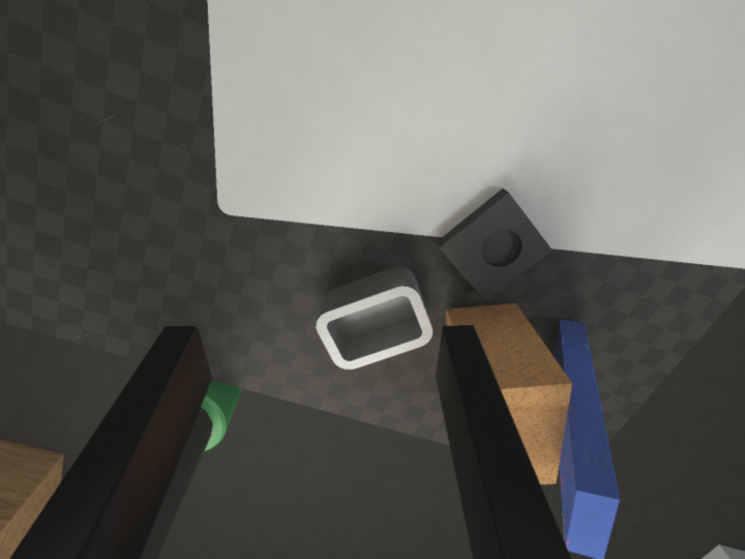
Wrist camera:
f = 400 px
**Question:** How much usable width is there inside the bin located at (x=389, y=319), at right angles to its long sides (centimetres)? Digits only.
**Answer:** 4.4

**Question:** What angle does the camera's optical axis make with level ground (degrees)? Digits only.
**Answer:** 64

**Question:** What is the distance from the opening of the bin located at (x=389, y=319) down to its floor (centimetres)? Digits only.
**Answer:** 3.1

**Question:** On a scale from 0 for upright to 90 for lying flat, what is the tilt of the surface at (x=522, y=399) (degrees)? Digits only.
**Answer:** 90

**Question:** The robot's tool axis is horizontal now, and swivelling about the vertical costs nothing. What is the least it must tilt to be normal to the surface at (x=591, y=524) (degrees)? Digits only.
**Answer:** 69

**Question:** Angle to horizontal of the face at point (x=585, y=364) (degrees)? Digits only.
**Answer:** 90

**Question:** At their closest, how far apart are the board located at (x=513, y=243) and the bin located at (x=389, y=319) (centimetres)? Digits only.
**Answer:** 3.3

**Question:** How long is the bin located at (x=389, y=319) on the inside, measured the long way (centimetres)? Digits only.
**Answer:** 7.2

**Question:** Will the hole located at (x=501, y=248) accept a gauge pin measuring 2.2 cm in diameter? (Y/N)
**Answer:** Y.

